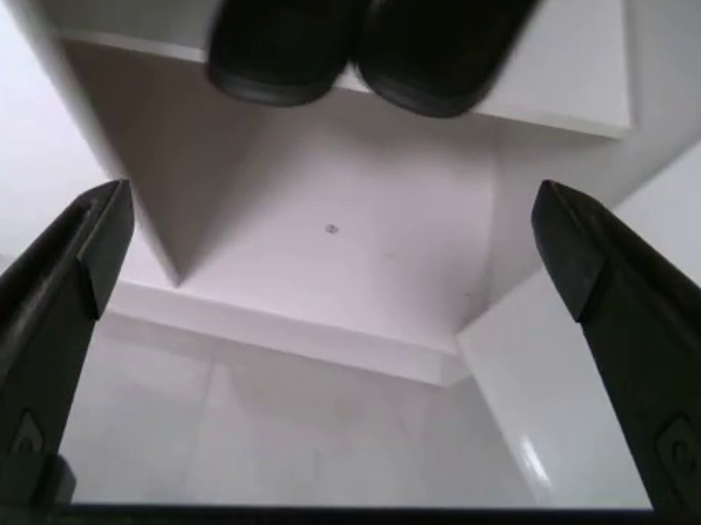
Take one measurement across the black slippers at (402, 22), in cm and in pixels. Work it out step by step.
Real size ≈ 15.3 cm
Endpoints: (213, 22), (527, 22)
Size in pixels = 527 - 213 = 314 px
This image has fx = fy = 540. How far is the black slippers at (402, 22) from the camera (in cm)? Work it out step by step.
Depth = focal length · real size / size in pixels = 540 · 15.3 / 314 = 26.3 cm
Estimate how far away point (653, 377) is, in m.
0.086
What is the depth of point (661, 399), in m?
0.084
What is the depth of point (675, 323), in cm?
8.2
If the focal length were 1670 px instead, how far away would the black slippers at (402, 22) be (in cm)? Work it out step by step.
Depth = focal length · real size / size in pixels = 1670 · 15.3 / 314 = 81.4 cm
